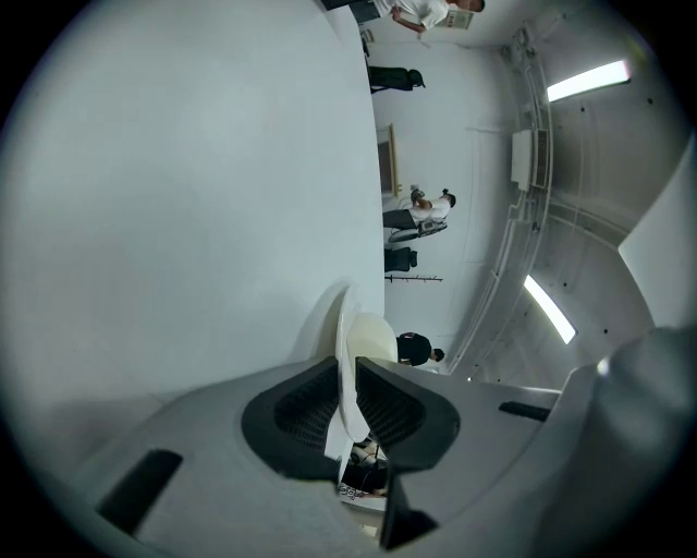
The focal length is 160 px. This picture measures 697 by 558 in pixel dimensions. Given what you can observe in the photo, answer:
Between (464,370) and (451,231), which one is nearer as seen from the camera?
(451,231)

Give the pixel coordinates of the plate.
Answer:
[349, 322]

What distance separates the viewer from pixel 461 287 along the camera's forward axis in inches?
131.38

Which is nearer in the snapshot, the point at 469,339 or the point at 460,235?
the point at 460,235

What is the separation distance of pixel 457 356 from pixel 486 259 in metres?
2.794

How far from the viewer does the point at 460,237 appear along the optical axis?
2857 mm

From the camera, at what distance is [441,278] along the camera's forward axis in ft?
11.125

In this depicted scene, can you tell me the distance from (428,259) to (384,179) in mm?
1850

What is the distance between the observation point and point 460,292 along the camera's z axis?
3.403 meters

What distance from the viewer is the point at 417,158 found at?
2438 mm

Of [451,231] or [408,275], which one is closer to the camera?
[451,231]

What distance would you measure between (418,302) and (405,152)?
3.278 metres

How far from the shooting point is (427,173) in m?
2.518

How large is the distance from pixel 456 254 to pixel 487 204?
1154 millimetres

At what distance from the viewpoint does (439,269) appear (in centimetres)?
330.9

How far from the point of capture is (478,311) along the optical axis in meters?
3.269

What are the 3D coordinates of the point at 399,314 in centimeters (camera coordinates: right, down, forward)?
(132.3, 96.4, 423.5)

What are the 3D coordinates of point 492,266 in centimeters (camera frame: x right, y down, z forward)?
(307.7, -25.6, 288.2)
